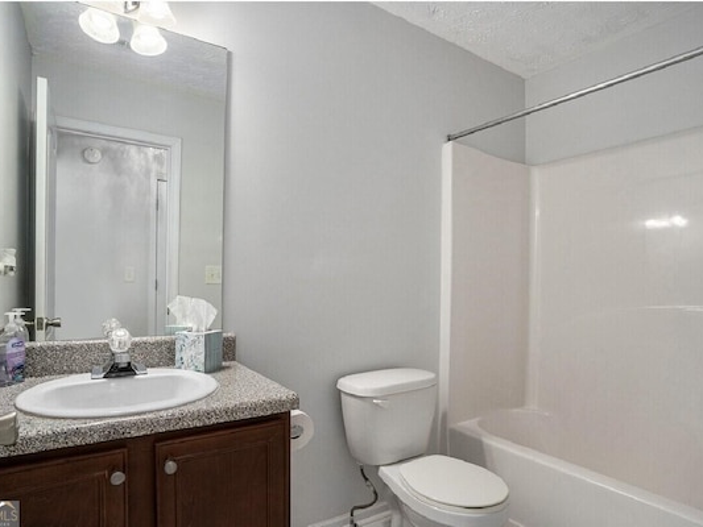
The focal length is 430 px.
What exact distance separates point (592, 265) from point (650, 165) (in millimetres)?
573

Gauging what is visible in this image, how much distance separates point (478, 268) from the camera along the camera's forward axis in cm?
237

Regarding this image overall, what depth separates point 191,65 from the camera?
1.60 meters

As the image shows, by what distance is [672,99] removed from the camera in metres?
2.09

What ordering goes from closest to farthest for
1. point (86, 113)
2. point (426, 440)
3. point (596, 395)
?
point (86, 113) < point (426, 440) < point (596, 395)

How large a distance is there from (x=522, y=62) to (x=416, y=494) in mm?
2384

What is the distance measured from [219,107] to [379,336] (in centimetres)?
121

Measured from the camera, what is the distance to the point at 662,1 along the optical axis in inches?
78.4

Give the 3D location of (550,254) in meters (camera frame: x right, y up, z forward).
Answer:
(1.19, 0.05, 2.54)

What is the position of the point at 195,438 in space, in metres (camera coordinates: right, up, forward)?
(-0.38, -0.42, 1.05)

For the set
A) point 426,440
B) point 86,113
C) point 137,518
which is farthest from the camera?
point 426,440

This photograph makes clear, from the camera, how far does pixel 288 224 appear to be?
1.81 metres

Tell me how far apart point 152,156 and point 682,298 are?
238 cm

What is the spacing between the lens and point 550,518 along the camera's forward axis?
1.69 meters

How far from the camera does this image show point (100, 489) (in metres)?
0.95

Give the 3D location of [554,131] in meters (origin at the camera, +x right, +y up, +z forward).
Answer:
(1.24, 0.81, 2.59)

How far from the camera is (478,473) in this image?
1.63 metres

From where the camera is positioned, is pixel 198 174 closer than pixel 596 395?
Yes

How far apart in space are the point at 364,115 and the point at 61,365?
155cm

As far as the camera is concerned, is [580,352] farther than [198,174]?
Yes

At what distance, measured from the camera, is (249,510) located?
113 centimetres

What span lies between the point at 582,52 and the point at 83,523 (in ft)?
9.68

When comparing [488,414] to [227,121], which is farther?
[488,414]
